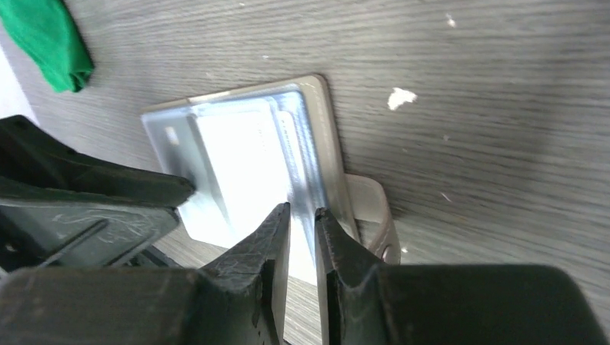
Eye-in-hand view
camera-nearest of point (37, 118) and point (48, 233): point (48, 233)
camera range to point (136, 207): 17 centimeters
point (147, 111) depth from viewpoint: 23 centimeters
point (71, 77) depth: 27 centimeters
